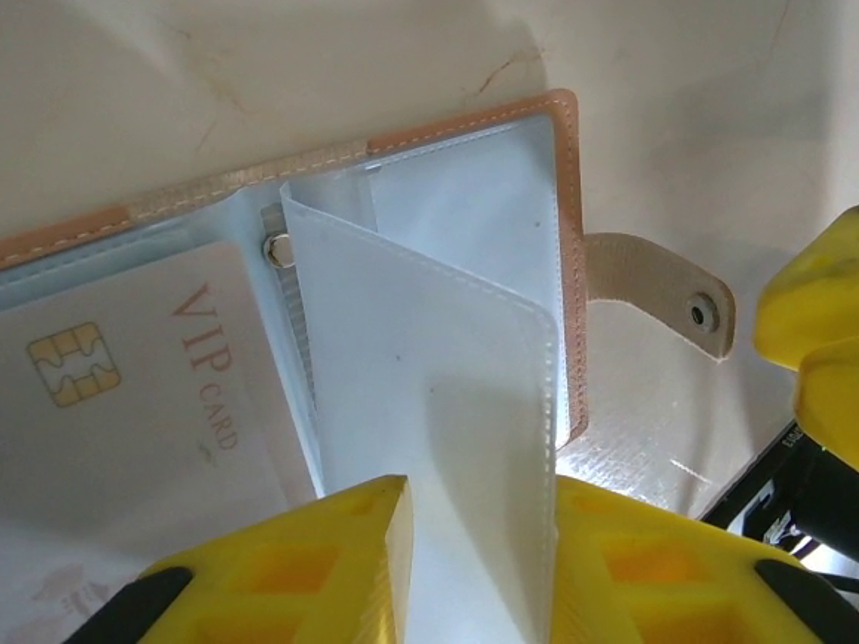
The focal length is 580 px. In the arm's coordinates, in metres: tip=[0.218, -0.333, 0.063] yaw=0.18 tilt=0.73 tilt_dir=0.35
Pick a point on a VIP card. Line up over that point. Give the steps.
VIP card: pixel (136, 378)
Spot straight below the gripper: (472, 504)
Error right in the image ≈ -0.037 m
Error up in the image ≈ 0.022 m
Image right, in the arm's axes = (cos(yaw), sin(yaw)) = (cos(0.18), sin(0.18)) = (0.984, 0.179)
Image up, in the arm's axes = (-sin(yaw), cos(yaw)) = (-0.179, 0.984)
Move = error right × image right + error up × image up = -0.037 × (0.984, 0.179) + 0.022 × (-0.179, 0.984) = (-0.040, 0.015) m
Goal = tip + move = (0.218, -0.333) + (-0.040, 0.015) = (0.178, -0.318) m
Distance to move = √((-0.040)² + 0.015²) = 0.043 m
Already lined up (within 0.02 m)? 0.043 ≥ 0.02, so no
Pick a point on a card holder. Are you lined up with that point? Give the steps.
Card holder: pixel (570, 230)
Spot straight below the gripper: (472, 504)
Error right in the image ≈ 0.068 m
Error up in the image ≈ 0.026 m
Image right, in the arm's axes = (cos(yaw), sin(yaw)) = (cos(0.18), sin(0.18)) = (0.984, 0.179)
Image up, in the arm's axes = (-sin(yaw), cos(yaw)) = (-0.179, 0.984)
Move = error right × image right + error up × image up = 0.068 × (0.984, 0.179) + 0.026 × (-0.179, 0.984) = (0.062, 0.038) m
Goal = tip + move = (0.218, -0.333) + (0.062, 0.038) = (0.280, -0.295) m
Distance to move = √(0.062² + 0.038²) = 0.073 m
Lined up (within 0.02 m)? 0.073 ≥ 0.02, so no
